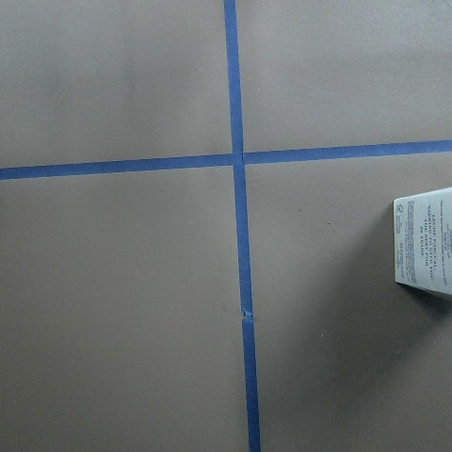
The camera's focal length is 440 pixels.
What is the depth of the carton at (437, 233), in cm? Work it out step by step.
True size ≈ 7.2 cm
Endpoints: (437, 190), (437, 294)
Size in the image = 294 - 190 = 104 px
Distance = focal length * true size / size in the image = 440 * 7.2 / 104 = 30.5 cm
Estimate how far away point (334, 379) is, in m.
0.37
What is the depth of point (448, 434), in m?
0.37
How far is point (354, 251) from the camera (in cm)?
37.2
